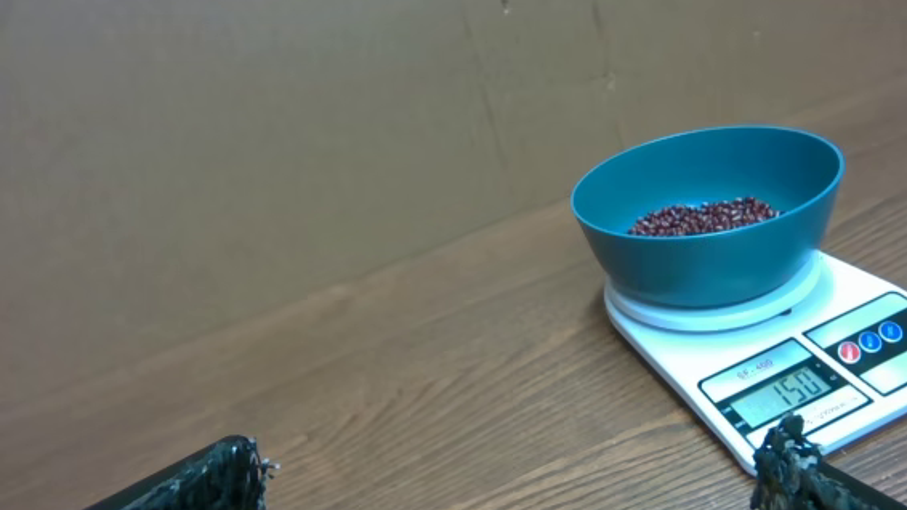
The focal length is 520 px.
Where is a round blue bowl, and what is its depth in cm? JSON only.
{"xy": [771, 162], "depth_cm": 37.6}
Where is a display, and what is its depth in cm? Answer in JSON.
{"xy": [792, 390], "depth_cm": 28.0}
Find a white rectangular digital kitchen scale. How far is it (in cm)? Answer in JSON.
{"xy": [835, 352], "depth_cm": 29.1}
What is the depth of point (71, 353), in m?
0.56
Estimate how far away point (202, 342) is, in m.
0.57
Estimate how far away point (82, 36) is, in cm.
45.6
